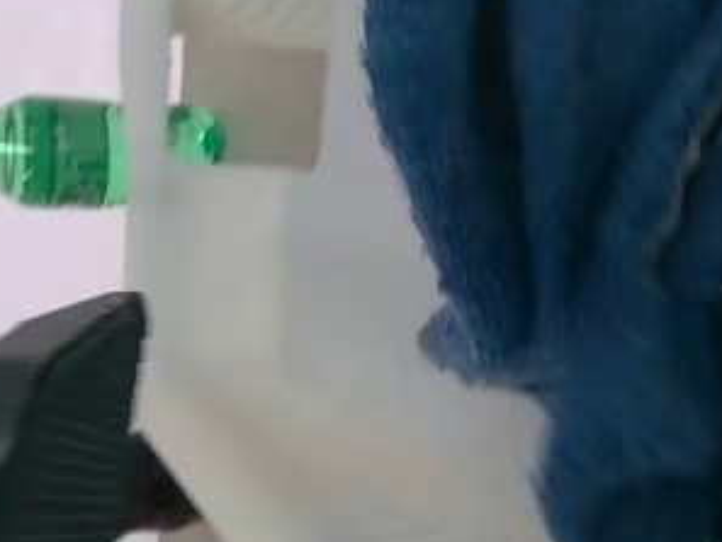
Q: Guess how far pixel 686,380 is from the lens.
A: The depth is 94 mm.
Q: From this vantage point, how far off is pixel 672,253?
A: Pixel 672,253 sits about 96 mm away.
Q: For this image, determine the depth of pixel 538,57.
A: Pixel 538,57 sits about 94 mm away.
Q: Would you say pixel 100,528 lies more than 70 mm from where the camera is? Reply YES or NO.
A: YES
